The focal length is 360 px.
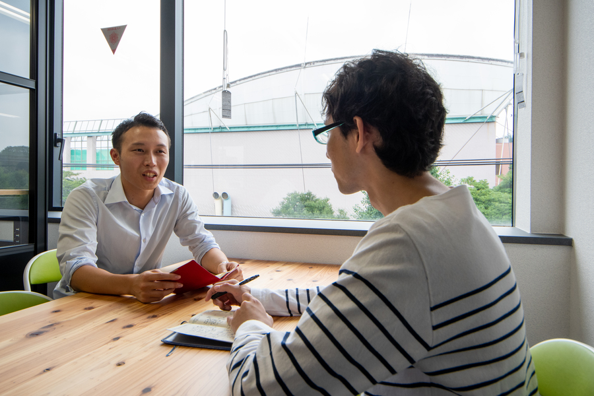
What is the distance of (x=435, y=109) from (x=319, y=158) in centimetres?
162

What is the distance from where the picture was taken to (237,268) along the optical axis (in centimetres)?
148

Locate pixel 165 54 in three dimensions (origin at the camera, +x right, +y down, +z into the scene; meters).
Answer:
(-0.92, -1.01, 2.50)

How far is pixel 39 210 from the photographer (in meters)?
2.57

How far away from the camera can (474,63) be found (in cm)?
208

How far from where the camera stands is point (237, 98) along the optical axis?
255 centimetres

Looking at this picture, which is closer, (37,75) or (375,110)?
(375,110)

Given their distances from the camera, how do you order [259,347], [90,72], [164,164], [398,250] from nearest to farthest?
[398,250] < [259,347] < [164,164] < [90,72]

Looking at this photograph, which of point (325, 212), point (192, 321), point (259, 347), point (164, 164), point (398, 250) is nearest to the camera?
point (398, 250)

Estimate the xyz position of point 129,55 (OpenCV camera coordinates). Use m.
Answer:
(-1.30, -1.10, 2.76)

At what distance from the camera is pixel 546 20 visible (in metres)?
1.73

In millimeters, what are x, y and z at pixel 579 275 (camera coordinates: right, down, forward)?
(1212, 333, 1530)

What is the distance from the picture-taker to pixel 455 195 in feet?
2.11

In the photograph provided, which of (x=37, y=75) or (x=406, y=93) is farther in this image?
(x=37, y=75)

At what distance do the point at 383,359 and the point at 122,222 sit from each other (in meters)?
1.54

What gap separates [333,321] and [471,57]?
2.07m

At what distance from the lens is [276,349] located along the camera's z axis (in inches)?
23.6

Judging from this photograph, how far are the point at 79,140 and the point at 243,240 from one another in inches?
74.7

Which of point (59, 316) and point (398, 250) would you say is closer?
point (398, 250)

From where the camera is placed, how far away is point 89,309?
3.82 ft

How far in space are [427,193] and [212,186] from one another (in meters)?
2.06

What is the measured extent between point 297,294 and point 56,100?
9.62 feet

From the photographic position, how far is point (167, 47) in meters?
2.49
